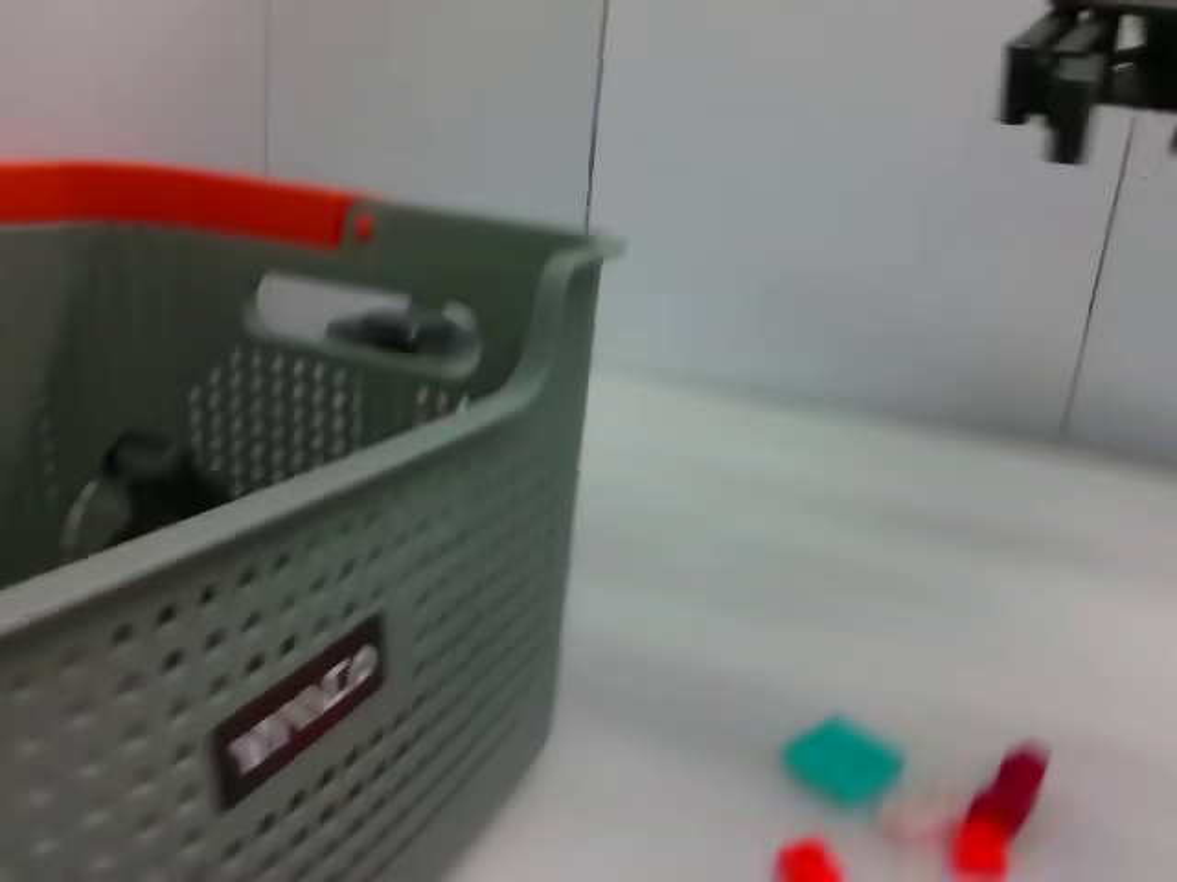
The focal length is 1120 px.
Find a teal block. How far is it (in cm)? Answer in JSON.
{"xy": [839, 761], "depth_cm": 41.1}
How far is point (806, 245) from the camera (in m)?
0.86
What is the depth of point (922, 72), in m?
0.80
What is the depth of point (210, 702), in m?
0.23
